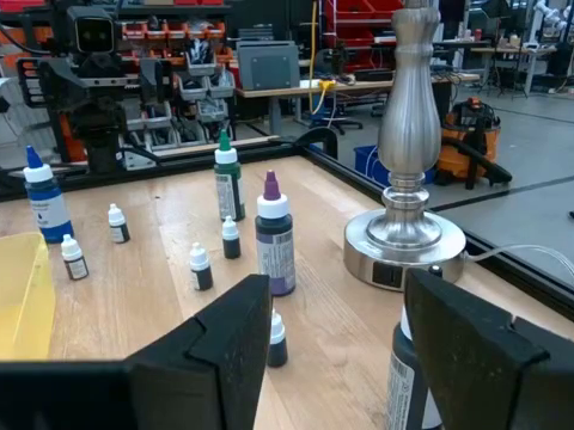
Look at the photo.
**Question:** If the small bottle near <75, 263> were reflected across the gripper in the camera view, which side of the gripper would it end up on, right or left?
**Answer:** right

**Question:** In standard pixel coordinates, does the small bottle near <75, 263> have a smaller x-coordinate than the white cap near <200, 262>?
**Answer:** yes

